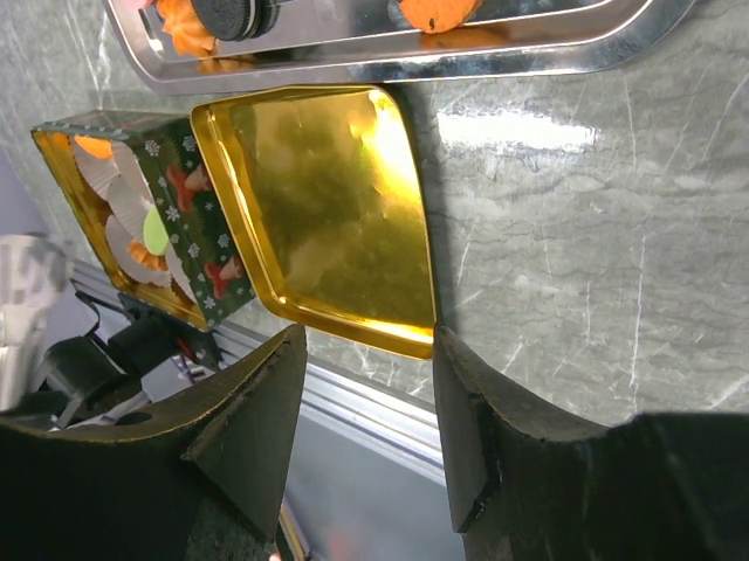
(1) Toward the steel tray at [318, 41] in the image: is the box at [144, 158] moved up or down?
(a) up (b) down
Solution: (a) up
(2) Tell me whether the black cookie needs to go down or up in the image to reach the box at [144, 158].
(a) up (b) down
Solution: (b) down
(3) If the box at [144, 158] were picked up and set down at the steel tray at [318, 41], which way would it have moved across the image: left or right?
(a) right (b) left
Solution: (a) right
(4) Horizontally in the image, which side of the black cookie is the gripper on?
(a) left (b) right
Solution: (b) right
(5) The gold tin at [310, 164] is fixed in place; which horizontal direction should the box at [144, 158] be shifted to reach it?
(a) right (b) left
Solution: (a) right
